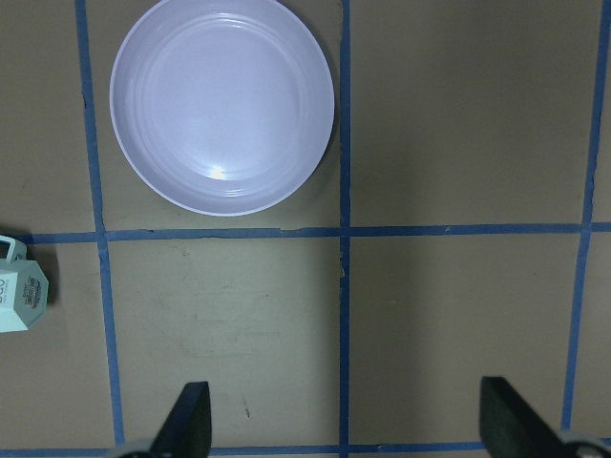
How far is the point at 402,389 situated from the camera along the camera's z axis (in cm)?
47.2

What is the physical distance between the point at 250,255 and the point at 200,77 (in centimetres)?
17.6

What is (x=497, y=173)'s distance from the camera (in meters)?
0.43

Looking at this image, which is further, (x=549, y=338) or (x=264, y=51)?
(x=549, y=338)

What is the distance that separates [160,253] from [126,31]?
212 mm

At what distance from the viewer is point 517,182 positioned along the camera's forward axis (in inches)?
17.15

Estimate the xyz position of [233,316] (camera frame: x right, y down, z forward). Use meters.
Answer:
(-0.077, 0.088, 0.456)

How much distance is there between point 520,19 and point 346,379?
392 millimetres

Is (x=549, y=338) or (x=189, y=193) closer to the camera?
(x=189, y=193)

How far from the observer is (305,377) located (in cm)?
46.9

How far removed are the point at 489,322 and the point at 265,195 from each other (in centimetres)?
26.6

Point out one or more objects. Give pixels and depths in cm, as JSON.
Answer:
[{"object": "plate", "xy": [221, 106], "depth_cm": 41.7}]

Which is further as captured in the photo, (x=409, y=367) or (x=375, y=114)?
(x=409, y=367)

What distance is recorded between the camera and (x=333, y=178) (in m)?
0.43

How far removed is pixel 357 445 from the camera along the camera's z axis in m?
0.48

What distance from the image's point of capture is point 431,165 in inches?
17.00

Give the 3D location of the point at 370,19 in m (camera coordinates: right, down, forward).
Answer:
(0.058, -0.195, 0.408)

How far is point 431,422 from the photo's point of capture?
1.570 ft
